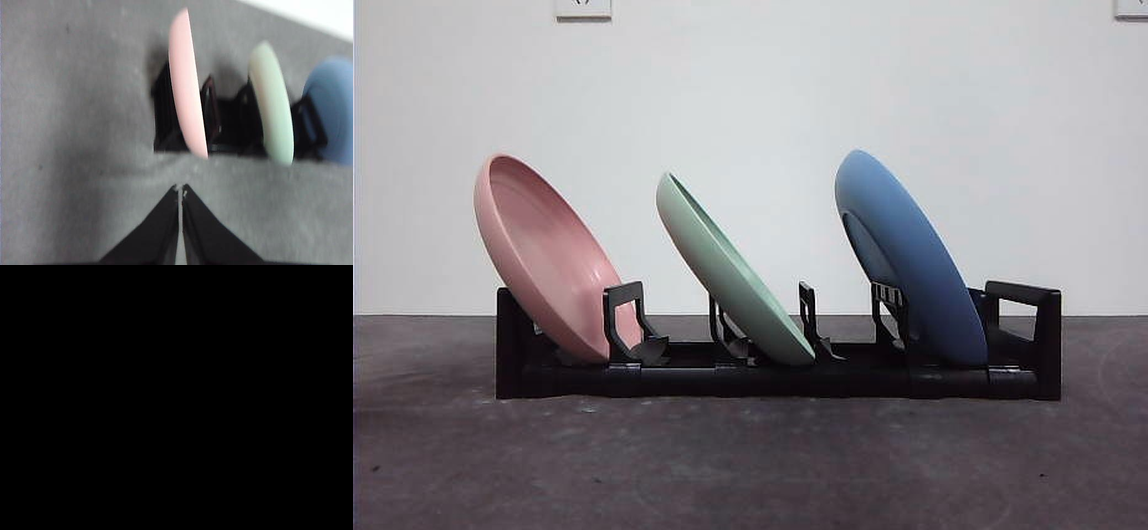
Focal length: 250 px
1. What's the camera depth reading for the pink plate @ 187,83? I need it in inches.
10.6
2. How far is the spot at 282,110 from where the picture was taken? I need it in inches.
12.4
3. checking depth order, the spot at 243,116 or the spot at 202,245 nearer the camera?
spot at 202,245
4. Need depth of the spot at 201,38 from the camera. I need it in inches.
21.9
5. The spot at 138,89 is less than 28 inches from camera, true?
Yes
